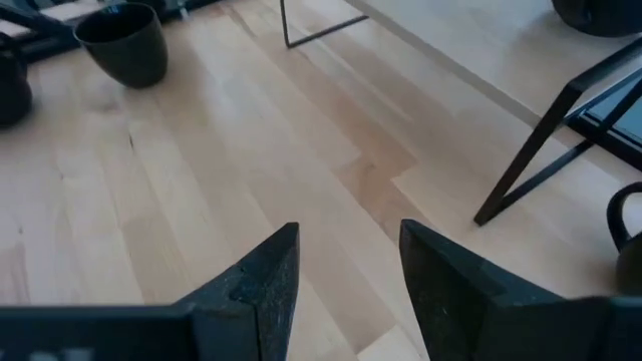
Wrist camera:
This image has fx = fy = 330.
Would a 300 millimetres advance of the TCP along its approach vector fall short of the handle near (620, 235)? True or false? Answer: false
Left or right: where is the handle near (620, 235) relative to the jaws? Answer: In this image, the handle near (620, 235) sits on the gripper's right.
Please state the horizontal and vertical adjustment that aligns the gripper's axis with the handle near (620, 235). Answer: To line the gripper up with the handle near (620, 235) in its own frame, it should move 269 millimetres to the right and 97 millimetres down.
